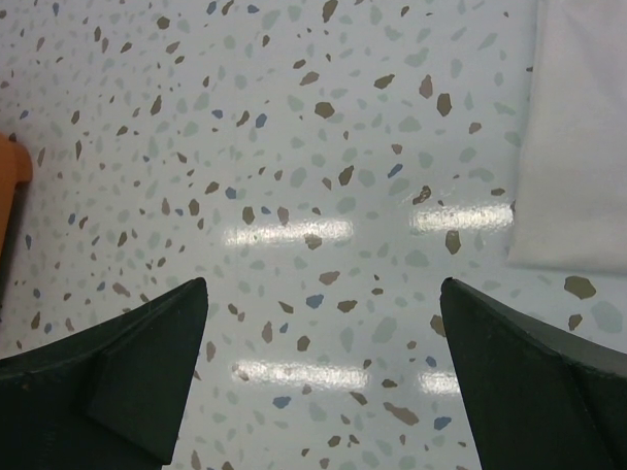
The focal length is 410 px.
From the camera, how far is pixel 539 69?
0.901ft

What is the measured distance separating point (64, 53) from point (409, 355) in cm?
59.2

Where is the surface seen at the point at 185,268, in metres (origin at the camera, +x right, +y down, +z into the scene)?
(-0.140, 0.037, 0.446)

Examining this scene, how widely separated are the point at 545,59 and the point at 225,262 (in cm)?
33.0

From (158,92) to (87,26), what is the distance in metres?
0.172

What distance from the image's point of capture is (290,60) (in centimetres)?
41.5

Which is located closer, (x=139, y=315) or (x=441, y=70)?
(x=139, y=315)

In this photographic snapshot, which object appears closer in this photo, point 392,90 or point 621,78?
point 621,78

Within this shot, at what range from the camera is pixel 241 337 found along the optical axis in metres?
0.410

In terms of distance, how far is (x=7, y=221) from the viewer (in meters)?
0.547

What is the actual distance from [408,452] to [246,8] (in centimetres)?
46.8

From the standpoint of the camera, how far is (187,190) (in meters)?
0.454

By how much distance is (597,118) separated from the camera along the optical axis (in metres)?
0.259

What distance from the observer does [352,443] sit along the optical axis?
354 millimetres

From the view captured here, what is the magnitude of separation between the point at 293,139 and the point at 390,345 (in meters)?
0.217

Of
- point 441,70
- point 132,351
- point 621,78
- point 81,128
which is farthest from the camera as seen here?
point 81,128

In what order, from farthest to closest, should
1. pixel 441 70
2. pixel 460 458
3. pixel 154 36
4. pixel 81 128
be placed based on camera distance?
pixel 81 128
pixel 154 36
pixel 441 70
pixel 460 458

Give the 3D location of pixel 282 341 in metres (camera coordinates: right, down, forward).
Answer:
(-0.030, 0.103, 0.391)

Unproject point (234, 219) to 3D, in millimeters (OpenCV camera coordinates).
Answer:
(-82, -17, 425)

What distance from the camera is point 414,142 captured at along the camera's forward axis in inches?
13.98

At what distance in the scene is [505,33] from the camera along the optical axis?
0.331 meters

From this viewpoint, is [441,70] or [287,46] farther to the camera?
[287,46]

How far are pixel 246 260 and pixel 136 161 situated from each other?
0.648ft
